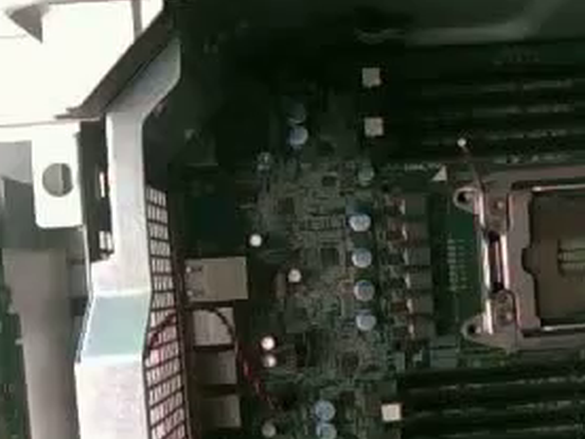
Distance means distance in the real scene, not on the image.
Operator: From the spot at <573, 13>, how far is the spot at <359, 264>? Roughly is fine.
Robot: Best guess: 13 cm.
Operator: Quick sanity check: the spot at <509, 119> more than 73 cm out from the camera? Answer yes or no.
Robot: No.
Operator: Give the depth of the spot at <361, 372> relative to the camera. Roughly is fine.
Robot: It's about 35 cm away.
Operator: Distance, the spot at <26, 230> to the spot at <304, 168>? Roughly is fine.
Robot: ~12 cm
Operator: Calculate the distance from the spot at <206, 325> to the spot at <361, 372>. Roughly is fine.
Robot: About 7 cm apart.
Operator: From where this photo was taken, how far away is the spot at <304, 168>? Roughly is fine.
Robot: That's 36 cm.
